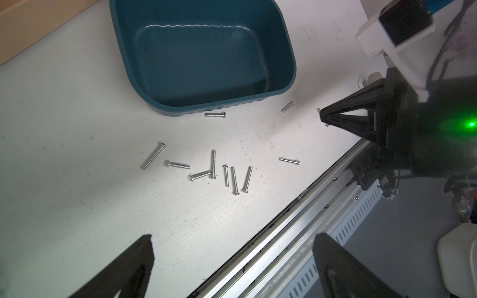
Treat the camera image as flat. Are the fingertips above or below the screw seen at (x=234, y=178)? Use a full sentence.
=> In the camera image, the fingertips are below the screw seen at (x=234, y=178).
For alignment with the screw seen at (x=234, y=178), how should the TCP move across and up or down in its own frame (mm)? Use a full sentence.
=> The in-plane displacement from the gripper axis to the screw seen at (x=234, y=178) amounts to 3 millimeters to the left and 80 millimeters down.
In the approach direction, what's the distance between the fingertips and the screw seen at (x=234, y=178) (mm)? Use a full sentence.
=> The screw seen at (x=234, y=178) lies ahead of the gripper tips, along the gripper axis, by 163 millimeters.
